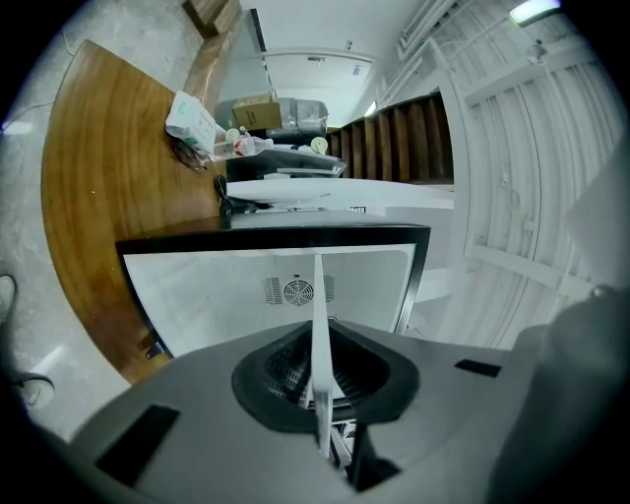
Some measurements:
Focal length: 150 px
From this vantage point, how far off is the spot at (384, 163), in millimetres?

1945mm

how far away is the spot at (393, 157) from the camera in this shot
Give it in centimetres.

190.8cm

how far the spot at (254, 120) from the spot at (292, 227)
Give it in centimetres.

194.4cm

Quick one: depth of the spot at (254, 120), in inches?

49.8in

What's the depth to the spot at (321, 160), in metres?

1.000m

